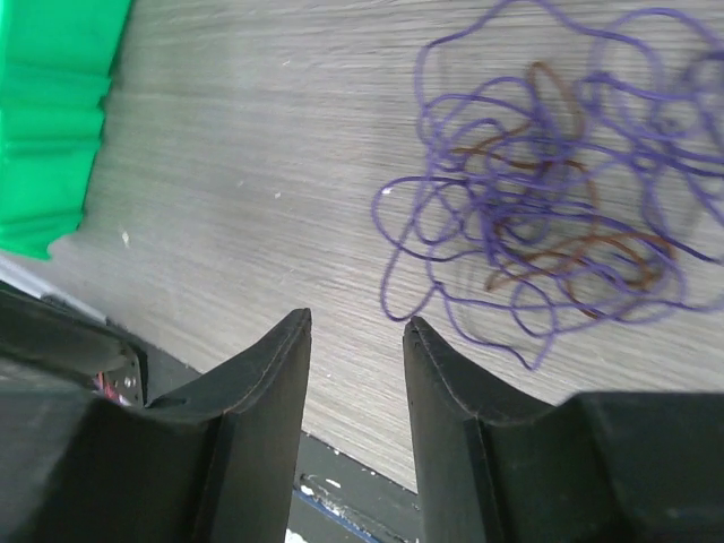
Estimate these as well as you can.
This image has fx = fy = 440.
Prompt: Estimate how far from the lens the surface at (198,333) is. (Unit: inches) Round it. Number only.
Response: 15

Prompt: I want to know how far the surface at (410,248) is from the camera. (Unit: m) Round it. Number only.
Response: 0.24

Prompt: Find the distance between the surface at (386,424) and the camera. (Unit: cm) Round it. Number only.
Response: 28

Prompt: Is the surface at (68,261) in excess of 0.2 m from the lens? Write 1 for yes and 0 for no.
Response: 1

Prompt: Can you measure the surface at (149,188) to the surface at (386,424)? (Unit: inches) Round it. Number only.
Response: 10

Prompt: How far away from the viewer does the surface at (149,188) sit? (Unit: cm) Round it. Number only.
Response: 36

